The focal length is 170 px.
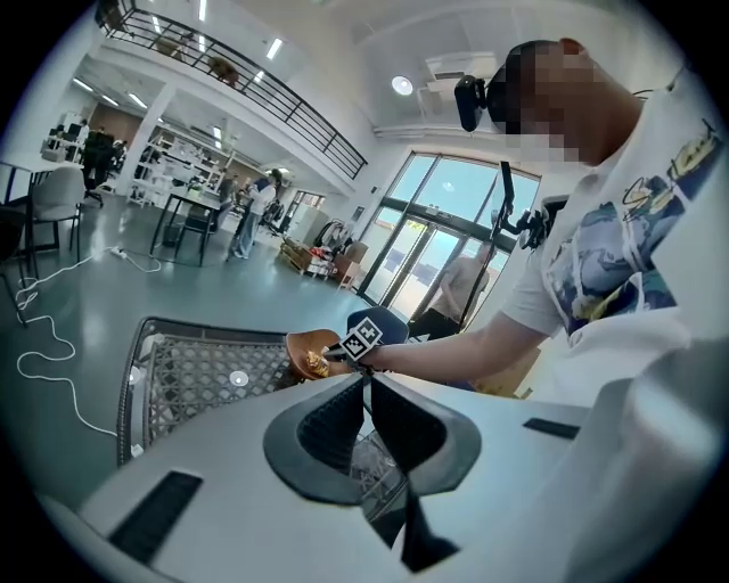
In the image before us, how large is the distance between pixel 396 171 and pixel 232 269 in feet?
14.41

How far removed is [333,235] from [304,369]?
12.924ft

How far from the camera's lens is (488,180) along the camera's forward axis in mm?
3002

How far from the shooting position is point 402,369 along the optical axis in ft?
1.27

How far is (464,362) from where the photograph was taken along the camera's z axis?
1.077 ft

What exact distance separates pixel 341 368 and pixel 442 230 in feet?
12.60

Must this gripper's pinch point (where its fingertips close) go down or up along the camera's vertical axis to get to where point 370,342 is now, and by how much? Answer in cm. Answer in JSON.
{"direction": "down", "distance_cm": 7.7}

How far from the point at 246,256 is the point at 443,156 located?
16.673ft

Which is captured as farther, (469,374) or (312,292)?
(312,292)

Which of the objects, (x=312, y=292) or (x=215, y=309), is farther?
(x=312, y=292)

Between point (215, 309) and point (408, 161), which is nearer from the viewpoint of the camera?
point (215, 309)

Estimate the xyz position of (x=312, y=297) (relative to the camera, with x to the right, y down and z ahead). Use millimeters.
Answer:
(-908, 131, 2804)

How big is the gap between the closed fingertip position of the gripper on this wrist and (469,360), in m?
0.32

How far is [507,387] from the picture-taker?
6.134 feet

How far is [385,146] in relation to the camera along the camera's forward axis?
419.9 centimetres

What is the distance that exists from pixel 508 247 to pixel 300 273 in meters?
4.15

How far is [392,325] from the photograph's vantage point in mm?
1154

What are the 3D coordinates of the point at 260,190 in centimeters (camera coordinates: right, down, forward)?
(-163.4, -152.3, 218.1)

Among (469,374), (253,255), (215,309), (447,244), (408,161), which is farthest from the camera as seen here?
(408,161)

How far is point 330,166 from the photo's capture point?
3.92 meters

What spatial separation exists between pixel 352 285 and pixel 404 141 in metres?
4.30

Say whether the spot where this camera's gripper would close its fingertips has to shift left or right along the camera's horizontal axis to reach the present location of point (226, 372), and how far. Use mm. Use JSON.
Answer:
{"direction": "left", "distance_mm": 362}

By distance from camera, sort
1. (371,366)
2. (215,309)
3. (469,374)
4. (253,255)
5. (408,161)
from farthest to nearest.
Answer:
(408,161)
(253,255)
(215,309)
(371,366)
(469,374)

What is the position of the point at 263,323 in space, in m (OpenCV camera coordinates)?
(-1.049, 0.346, 1.585)

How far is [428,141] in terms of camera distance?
3.52 metres

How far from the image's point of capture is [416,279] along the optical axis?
376.7 cm

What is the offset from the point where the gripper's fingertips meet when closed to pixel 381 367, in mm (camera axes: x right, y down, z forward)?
(27, 143, 305)
